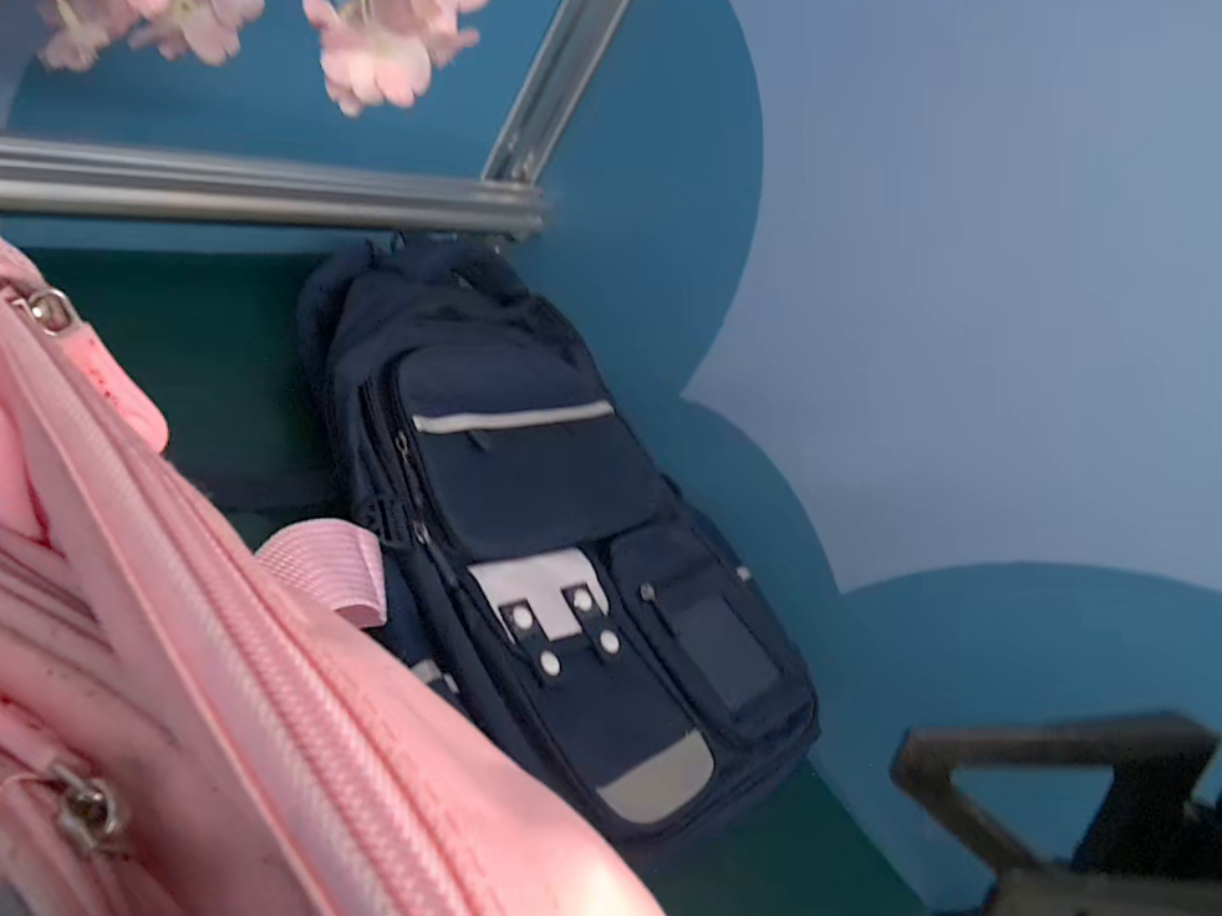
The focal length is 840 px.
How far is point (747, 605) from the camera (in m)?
0.62
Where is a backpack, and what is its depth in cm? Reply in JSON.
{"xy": [576, 602], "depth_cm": 53.3}
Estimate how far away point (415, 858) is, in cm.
7.8
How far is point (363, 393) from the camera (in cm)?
50.3
